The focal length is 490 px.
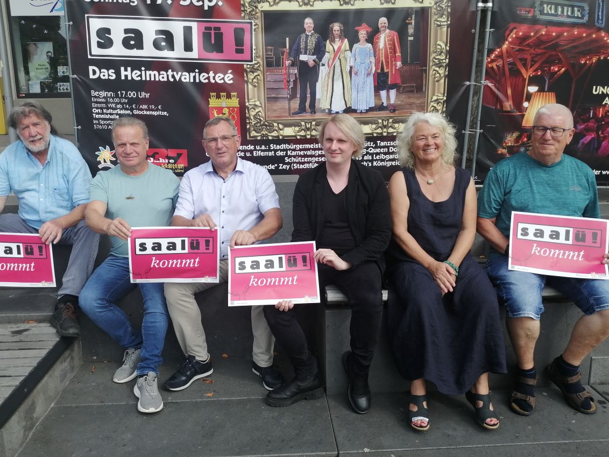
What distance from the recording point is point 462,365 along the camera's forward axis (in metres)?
2.67

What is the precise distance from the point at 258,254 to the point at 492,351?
1397 millimetres

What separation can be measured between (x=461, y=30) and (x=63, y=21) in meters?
3.31

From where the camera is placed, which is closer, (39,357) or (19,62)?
(39,357)

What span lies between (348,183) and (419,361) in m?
1.11

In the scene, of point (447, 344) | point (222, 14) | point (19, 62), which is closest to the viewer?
point (447, 344)

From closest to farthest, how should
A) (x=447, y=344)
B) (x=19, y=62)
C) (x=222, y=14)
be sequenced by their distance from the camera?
(x=447, y=344)
(x=222, y=14)
(x=19, y=62)

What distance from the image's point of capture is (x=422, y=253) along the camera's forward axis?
2.88 meters

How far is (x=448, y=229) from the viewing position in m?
2.95

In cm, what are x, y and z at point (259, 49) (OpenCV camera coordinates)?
(-38, -150, 408)

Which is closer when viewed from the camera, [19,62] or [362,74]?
[362,74]

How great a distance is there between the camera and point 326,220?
295cm

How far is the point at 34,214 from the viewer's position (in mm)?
3472

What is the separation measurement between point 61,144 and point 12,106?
0.94 m

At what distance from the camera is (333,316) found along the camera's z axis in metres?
2.92

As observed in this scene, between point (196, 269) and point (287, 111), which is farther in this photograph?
point (287, 111)

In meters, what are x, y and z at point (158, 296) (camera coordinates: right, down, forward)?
(-0.92, 0.43, 3.05)

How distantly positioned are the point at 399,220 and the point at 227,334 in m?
1.43

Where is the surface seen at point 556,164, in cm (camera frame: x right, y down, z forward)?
(156, -40, 304)

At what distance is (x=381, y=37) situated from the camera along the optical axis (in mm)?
4106

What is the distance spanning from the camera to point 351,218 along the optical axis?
2.91 m

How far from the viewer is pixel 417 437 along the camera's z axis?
2595mm

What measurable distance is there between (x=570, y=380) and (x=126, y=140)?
3.07 metres
